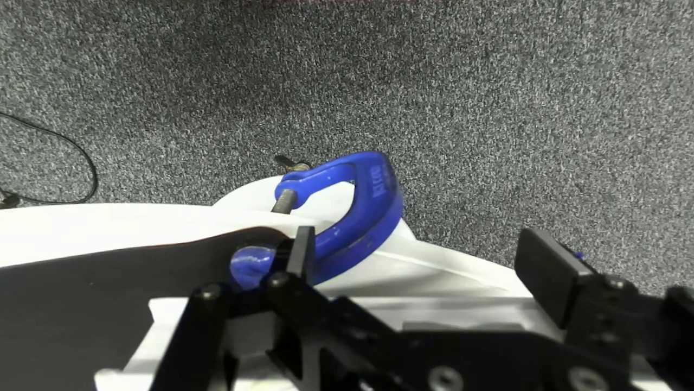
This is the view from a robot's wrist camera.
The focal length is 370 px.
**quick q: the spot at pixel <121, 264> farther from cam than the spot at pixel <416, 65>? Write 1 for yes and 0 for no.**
0

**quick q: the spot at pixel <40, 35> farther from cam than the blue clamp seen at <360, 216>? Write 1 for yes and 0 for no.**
1

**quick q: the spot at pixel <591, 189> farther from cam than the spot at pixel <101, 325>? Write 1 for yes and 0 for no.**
1

